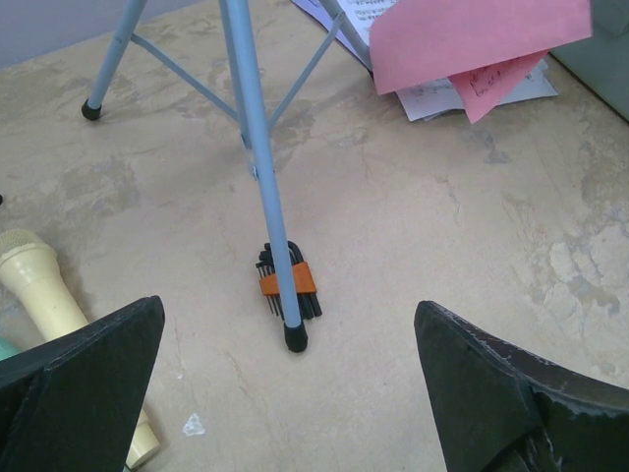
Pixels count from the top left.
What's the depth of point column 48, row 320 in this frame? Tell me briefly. 13.4 in from the camera.
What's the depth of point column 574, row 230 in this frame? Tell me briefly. 17.4 in from the camera.
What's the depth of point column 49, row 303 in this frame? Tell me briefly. 13.6 in from the camera.
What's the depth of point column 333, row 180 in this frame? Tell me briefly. 18.3 in from the camera.
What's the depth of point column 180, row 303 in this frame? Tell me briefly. 15.2 in from the camera.
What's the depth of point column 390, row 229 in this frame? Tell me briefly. 17.1 in from the camera.
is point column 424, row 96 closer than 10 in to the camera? No.
